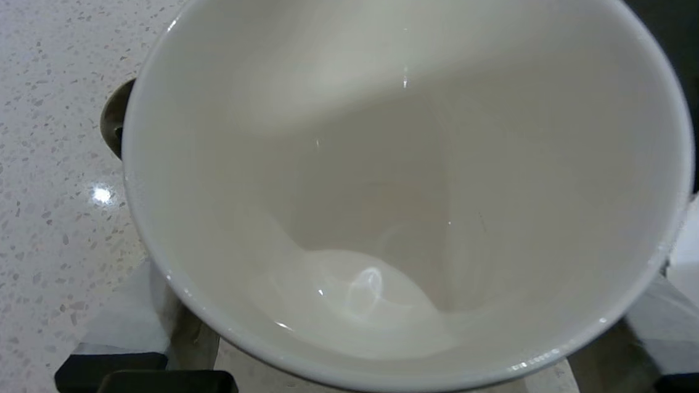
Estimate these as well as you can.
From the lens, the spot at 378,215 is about 6.0 in away.
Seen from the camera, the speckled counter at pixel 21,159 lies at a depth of 8.2 in.
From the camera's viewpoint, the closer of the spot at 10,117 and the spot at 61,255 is the spot at 61,255.
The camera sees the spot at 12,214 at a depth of 7.6 in.
